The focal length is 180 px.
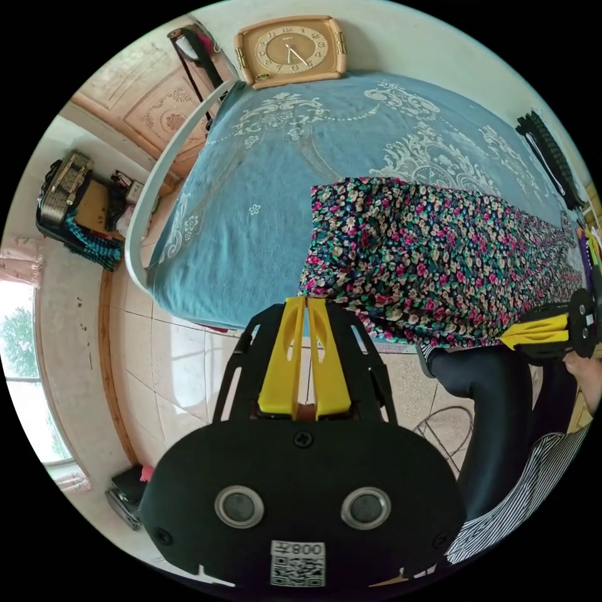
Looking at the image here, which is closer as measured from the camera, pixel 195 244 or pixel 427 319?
pixel 427 319

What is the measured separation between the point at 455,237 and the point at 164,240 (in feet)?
2.517

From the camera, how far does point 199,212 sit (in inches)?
16.16

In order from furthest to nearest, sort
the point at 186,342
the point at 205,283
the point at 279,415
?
the point at 186,342
the point at 205,283
the point at 279,415

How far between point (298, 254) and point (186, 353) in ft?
4.539

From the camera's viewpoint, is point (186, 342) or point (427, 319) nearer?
point (427, 319)

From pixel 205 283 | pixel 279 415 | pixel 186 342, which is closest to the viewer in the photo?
pixel 279 415

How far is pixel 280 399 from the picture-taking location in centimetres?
6.3

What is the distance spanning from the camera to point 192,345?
1213mm

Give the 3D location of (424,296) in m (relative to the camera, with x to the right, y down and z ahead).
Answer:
(0.226, -0.016, 0.286)

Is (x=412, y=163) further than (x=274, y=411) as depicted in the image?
Yes

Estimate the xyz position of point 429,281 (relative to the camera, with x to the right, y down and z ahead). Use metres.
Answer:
(0.240, -0.047, 0.287)

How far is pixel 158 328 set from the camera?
1317 mm

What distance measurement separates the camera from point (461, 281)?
0.274 metres

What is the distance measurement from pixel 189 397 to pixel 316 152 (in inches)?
70.50

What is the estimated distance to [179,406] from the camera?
4.048 ft

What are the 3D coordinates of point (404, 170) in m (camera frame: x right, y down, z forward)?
(0.257, -0.345, 0.328)

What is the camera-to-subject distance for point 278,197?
37.0 cm

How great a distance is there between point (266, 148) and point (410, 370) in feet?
4.324

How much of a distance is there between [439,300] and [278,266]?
0.325 m

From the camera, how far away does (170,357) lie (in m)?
1.265

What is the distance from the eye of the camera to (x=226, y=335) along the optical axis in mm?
1141
